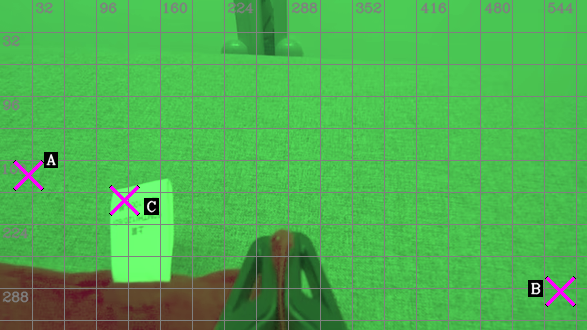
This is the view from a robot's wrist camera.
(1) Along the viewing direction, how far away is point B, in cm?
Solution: 14.8
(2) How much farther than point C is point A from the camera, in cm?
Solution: 5.6
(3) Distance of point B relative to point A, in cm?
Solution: 23.0
